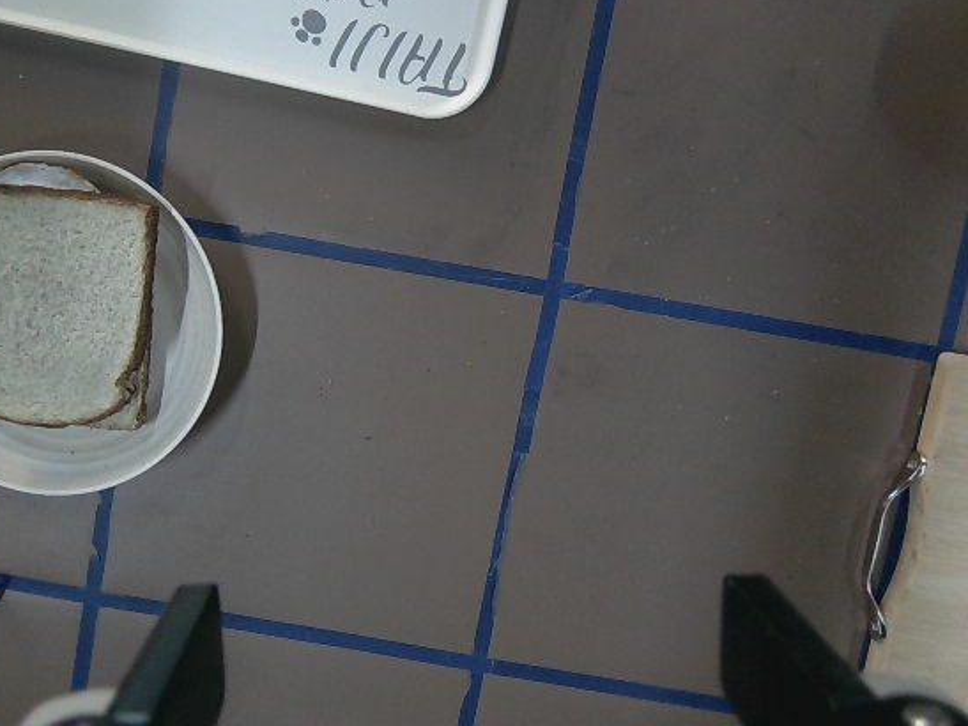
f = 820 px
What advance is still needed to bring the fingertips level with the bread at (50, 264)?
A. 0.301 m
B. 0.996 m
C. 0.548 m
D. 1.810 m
A
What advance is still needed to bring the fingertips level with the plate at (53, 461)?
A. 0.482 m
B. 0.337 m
B
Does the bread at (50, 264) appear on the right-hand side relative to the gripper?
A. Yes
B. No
B
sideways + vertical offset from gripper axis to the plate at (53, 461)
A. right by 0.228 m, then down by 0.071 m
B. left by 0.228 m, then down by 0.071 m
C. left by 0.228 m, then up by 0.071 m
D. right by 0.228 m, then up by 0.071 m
B
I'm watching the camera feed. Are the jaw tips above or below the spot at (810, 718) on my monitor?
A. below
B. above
B
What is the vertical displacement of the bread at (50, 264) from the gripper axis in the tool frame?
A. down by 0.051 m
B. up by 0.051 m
B
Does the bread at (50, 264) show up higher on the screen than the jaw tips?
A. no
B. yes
B
